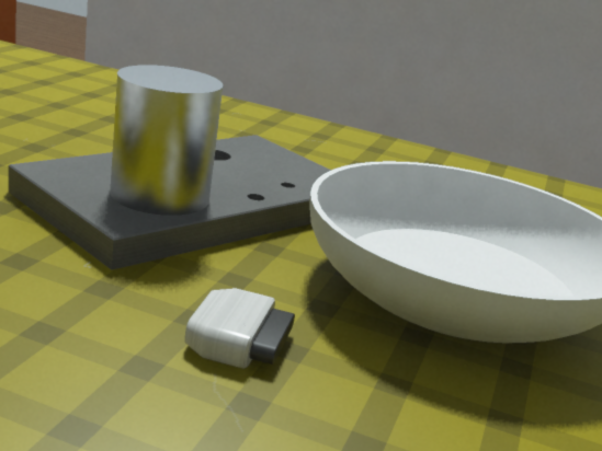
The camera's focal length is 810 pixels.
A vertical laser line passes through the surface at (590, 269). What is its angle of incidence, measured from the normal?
50 deg
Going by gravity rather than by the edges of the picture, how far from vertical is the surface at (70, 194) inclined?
90 deg
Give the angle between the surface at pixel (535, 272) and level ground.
0 deg
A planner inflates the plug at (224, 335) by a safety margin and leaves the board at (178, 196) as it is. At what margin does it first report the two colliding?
35 millimetres
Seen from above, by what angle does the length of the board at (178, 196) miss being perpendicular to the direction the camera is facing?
44 deg
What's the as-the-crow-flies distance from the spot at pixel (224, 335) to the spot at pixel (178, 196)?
73 millimetres
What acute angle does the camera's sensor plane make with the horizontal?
68 deg
